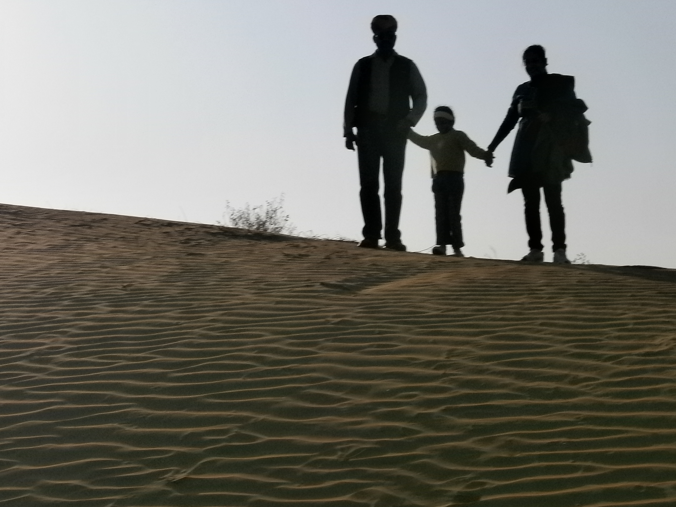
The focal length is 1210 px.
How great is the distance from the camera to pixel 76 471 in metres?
6.11

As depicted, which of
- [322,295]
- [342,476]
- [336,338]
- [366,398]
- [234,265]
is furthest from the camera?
[234,265]

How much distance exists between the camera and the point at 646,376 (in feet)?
22.3

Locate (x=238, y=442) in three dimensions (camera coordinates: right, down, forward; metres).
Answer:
(-0.52, 0.98, 6.27)

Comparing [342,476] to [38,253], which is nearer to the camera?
[342,476]

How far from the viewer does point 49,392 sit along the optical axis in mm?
7352

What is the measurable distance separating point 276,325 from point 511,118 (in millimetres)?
3393

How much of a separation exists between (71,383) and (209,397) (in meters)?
1.02

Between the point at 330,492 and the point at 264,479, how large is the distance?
381 mm

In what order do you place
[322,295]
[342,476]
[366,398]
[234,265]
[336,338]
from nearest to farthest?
1. [342,476]
2. [366,398]
3. [336,338]
4. [322,295]
5. [234,265]

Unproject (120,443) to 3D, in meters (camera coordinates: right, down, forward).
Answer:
(-1.15, 1.00, 6.42)

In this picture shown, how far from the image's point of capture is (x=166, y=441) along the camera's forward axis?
20.9ft

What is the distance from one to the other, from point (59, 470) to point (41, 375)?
1.70 m

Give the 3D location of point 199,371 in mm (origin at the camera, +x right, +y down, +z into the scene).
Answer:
(-855, 728, 7506)

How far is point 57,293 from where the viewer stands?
402 inches

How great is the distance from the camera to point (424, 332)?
315 inches

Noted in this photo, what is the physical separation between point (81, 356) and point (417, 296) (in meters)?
2.56

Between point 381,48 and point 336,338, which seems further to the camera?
point 381,48

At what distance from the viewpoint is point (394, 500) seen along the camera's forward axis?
5413 millimetres

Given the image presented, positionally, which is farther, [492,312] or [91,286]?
[91,286]

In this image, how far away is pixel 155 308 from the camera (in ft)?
30.7

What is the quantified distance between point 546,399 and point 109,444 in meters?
2.35

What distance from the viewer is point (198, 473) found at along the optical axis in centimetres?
592
